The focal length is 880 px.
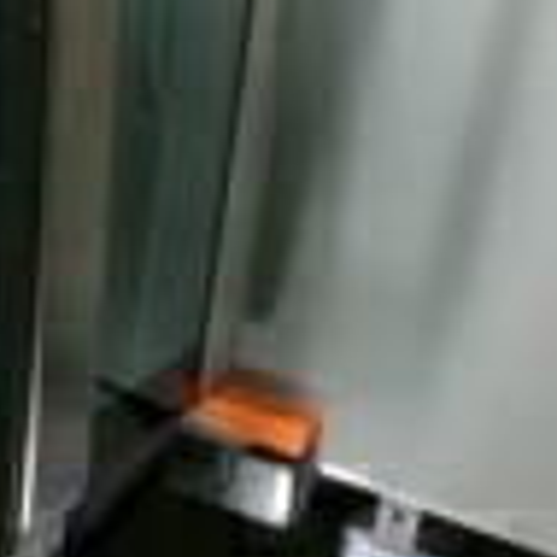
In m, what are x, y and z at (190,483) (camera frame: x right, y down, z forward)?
(-0.038, 0.090, 0.388)

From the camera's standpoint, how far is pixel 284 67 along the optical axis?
0.332 m

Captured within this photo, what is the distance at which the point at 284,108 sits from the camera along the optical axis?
33.9 centimetres

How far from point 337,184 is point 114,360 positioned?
11.8cm

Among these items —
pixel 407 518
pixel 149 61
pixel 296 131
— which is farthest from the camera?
pixel 407 518

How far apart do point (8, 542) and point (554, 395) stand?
0.775 ft

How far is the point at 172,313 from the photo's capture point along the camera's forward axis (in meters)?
0.296

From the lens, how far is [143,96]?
252 mm

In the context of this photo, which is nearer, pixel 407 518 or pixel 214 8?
pixel 214 8

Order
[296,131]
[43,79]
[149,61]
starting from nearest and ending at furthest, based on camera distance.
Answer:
1. [43,79]
2. [149,61]
3. [296,131]

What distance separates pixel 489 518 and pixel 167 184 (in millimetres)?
196

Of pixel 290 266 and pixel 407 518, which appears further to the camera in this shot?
pixel 407 518

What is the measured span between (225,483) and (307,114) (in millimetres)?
161

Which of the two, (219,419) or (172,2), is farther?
(219,419)

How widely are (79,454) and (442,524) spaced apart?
0.393m

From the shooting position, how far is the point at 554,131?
1.014ft

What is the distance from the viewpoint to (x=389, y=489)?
37.4 cm

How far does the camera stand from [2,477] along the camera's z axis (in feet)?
0.495

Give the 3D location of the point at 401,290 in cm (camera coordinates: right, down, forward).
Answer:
(4.8, 0.5, 34.6)

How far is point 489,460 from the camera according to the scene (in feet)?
1.159

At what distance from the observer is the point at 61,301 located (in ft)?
0.468

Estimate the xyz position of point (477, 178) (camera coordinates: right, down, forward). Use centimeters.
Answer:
(7.2, -3.6, 32.3)

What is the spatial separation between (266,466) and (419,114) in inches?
6.24
